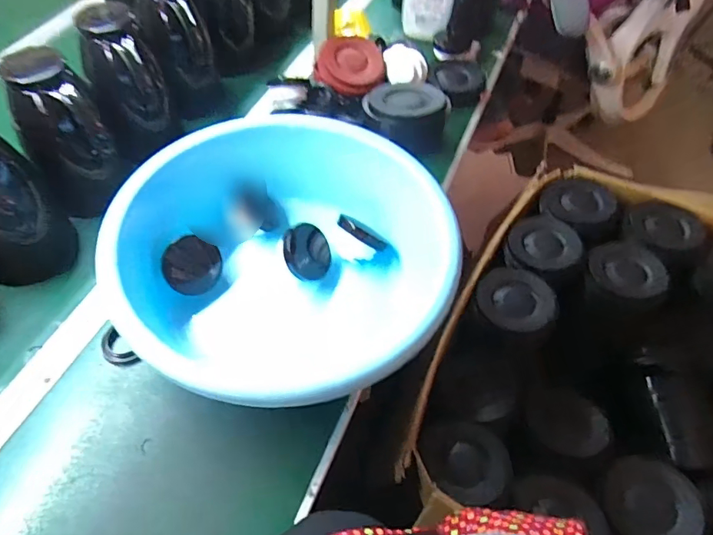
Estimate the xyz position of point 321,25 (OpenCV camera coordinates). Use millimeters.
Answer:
(-67, -452, 900)

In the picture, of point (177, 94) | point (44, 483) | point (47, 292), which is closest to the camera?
point (44, 483)

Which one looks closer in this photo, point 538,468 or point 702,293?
point 538,468

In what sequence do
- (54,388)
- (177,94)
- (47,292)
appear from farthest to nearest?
(177,94)
(47,292)
(54,388)

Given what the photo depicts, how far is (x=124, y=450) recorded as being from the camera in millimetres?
507

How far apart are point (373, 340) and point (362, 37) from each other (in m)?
0.604

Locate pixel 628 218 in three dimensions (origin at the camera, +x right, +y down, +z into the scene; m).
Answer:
(0.451, -0.082, 0.845)

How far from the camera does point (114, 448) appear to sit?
0.508 m

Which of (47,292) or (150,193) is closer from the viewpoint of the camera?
(150,193)

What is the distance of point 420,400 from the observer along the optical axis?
0.640m

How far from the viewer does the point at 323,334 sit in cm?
60.3

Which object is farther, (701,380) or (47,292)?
(701,380)

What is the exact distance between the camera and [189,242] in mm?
624

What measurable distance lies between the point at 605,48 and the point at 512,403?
104.0 cm

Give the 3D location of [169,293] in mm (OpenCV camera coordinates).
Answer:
(-231, 32, 576)

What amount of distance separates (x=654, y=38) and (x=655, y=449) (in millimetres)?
1168

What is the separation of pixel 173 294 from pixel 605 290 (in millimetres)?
643

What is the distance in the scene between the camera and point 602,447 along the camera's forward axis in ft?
2.271

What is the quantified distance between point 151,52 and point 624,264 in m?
0.785

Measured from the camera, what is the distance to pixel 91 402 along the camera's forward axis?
1.736 ft

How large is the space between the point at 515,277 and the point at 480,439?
0.243 metres

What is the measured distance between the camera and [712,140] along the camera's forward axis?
2.157m

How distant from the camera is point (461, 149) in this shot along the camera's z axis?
84.7 cm
